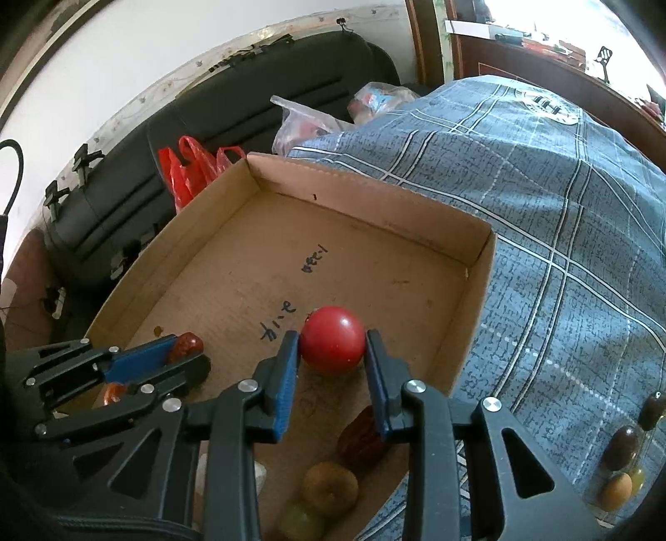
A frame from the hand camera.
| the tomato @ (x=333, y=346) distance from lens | 10.6 centimetres |
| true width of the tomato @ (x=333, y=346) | 2.9 centimetres |
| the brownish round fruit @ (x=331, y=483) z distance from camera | 8.1 centimetres |
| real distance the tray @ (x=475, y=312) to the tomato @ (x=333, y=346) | 6.5 centimetres |
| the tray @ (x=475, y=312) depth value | 10.1 centimetres |
